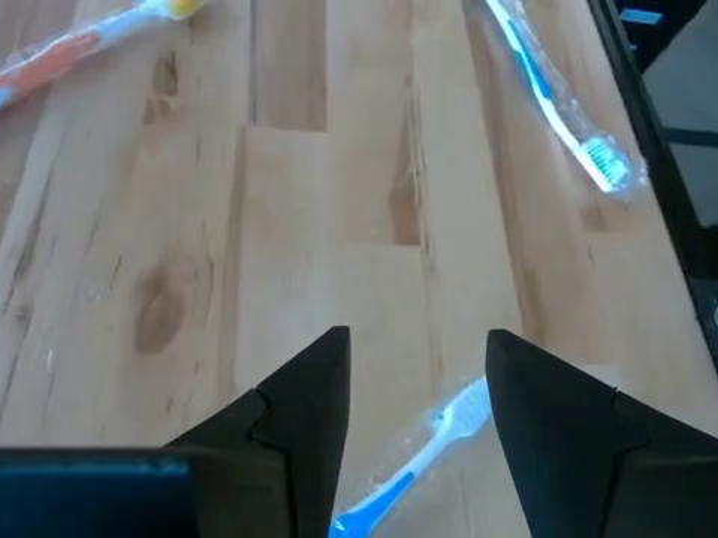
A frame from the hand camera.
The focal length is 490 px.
Q: ok so the blue wrapped toothbrush located at x=419, y=461 and the spot at x=596, y=398, which one is further away from the camera in this shot
Reply in plain English.
A: The blue wrapped toothbrush located at x=419, y=461, I'd say.
Q: Give the depth of the spot at x=443, y=386 relative to the camera. Give it in centimetres. Reply in plain English.
A: The camera is 19.9 cm from the spot at x=443, y=386.
Q: What's the depth of the spot at x=367, y=314 in this frame in centimetres? Reply in plain English.
A: The camera is 20.8 cm from the spot at x=367, y=314.
Q: What's the difference between how far the spot at x=509, y=195 is and how far the spot at x=153, y=269 is from the camera in centimetres? Reply in plain English.
A: 4.4 cm farther.
